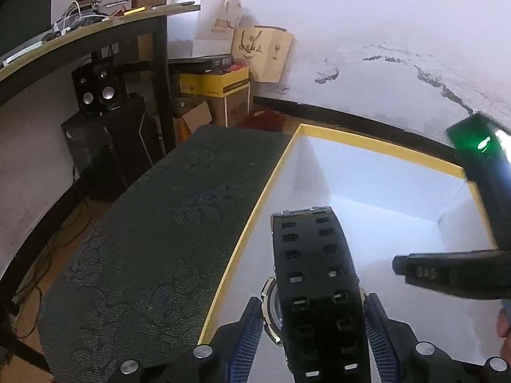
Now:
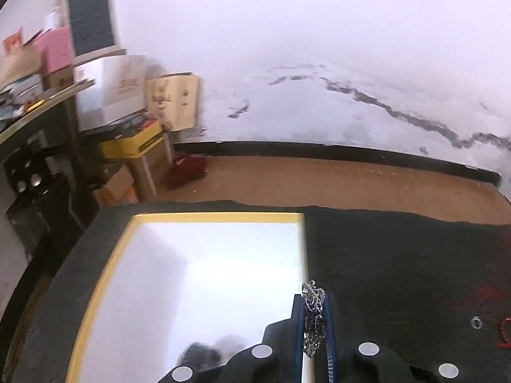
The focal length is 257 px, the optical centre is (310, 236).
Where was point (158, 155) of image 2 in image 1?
[239, 101]
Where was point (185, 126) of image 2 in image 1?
[270, 80]
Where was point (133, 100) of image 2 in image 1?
[221, 42]
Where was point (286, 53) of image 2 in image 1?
[385, 34]
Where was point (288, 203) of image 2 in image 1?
hidden
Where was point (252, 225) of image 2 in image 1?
[429, 168]
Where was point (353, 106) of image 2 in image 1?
[439, 100]
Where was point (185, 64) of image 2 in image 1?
[280, 20]
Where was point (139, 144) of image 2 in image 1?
[224, 84]
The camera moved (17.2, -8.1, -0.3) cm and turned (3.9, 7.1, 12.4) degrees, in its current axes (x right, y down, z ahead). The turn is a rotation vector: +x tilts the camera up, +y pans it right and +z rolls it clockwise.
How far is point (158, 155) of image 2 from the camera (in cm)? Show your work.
Same point in image 1: (239, 101)
Lens distortion: too large to triangulate
Depth by eye ~ 118.1 cm
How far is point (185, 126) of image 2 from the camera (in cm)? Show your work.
Same point in image 1: (270, 80)
Lens distortion: too large to triangulate
Depth by eye ~ 129.2 cm
